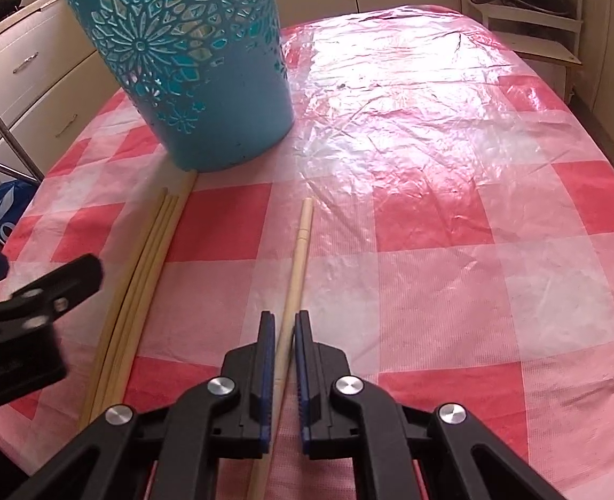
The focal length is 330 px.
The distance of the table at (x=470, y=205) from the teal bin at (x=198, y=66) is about 156 millimeters.
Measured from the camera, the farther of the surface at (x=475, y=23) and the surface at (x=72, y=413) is the surface at (x=475, y=23).
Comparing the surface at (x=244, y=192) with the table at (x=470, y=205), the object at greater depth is the surface at (x=244, y=192).
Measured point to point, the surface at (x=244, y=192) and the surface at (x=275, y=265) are 59 millimeters apart.
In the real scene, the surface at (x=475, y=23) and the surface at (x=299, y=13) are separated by 903 millimeters, point to point.
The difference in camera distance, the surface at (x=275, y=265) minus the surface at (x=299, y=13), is -793 millimeters.
